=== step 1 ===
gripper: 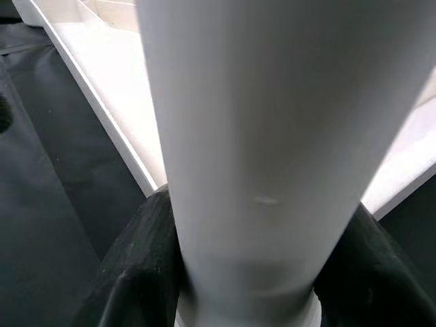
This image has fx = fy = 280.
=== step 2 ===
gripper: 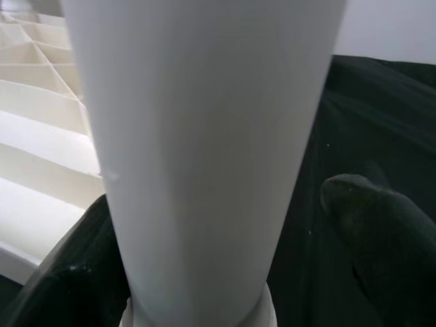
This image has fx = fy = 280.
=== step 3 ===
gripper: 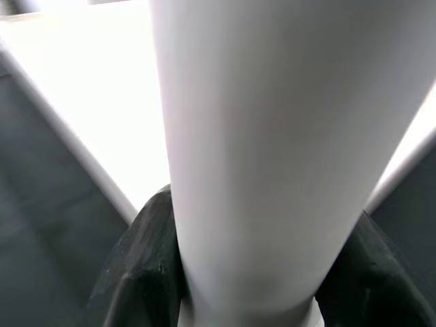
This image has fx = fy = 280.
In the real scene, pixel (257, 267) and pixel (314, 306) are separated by 25 mm, point to point.
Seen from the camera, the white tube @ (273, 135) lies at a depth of 44 mm.
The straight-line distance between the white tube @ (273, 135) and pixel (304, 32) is 16 mm.
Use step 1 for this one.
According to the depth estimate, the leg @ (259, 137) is 48 mm from the camera.
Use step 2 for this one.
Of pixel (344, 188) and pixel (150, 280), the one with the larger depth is pixel (344, 188).
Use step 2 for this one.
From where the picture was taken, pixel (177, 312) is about 62 mm away.
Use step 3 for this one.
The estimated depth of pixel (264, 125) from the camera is 43 mm.
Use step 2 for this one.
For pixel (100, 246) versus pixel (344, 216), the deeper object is pixel (344, 216).
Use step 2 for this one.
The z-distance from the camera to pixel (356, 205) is 78 mm.
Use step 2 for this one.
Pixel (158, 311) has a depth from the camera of 64 mm.
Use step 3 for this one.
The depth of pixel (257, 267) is 53 mm.
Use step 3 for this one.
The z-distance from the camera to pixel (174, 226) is 62 mm.
